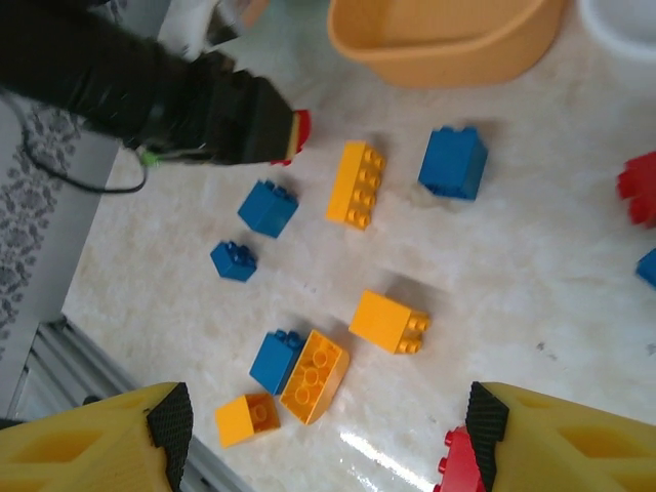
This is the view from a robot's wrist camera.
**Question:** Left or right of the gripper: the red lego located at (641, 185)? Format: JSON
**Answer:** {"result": "right"}

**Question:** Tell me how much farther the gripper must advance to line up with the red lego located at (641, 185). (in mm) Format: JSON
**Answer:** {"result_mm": 128}

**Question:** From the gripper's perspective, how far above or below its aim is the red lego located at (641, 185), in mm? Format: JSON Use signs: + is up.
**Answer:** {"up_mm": 14}

